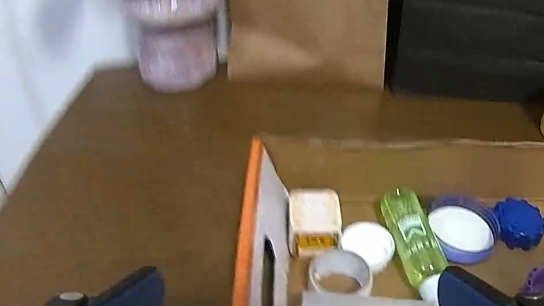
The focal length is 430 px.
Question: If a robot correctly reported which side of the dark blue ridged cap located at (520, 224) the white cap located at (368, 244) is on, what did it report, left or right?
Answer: left

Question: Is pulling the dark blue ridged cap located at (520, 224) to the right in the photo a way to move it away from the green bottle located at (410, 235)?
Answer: yes

